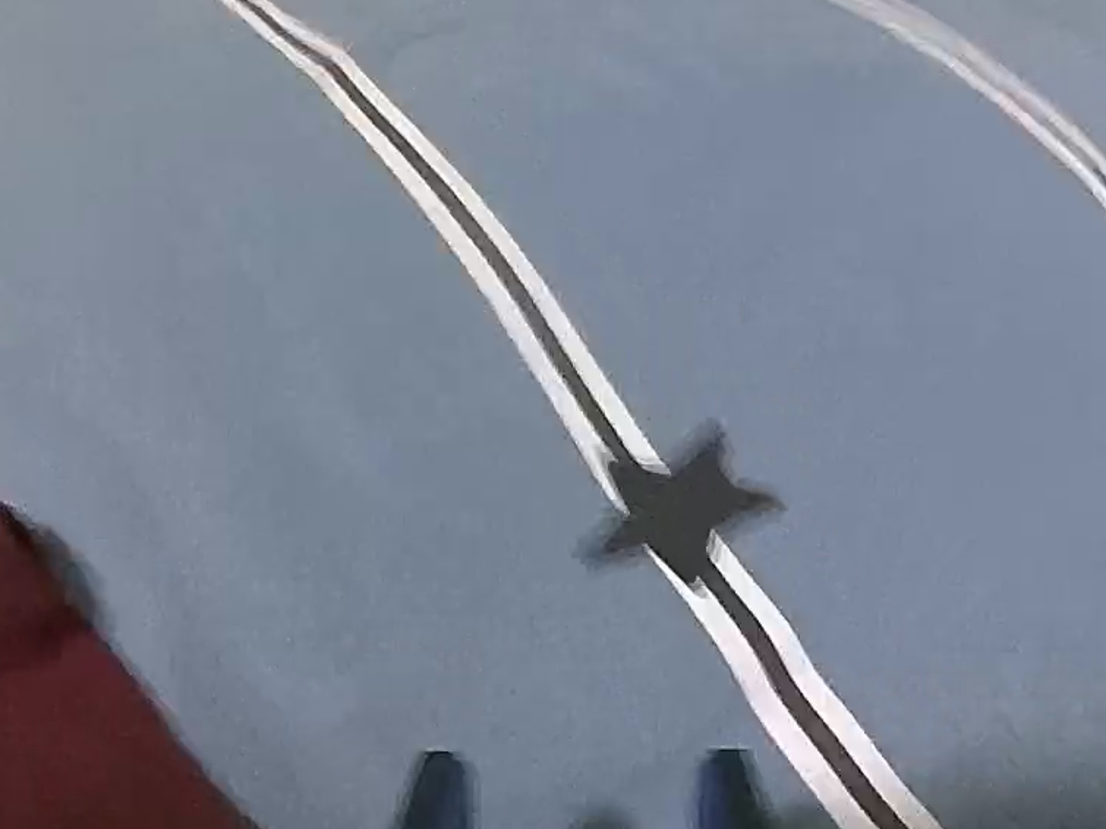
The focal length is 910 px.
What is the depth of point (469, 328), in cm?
23.3
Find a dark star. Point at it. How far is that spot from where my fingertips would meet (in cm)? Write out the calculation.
Where the fingertips would meet: pixel (581, 797), depth ≈ 12.9 cm
Dark star: pixel (670, 514), depth ≈ 20.1 cm
Ahead = object depth - fingertip depth = 20.1 - 12.9 = 7.2 cm
Right of the fingertips ≈ 2.0 cm
Down from the fingertips ≈ -4.4 cm
Straight-line distance = sqrt(ahead^2 + right^2 + down^2) = sqrt(7.2^2 + 2.0^2 + (-4.4)^2) = 8.7 cm
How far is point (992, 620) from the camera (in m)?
0.179
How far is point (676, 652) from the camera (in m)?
0.186
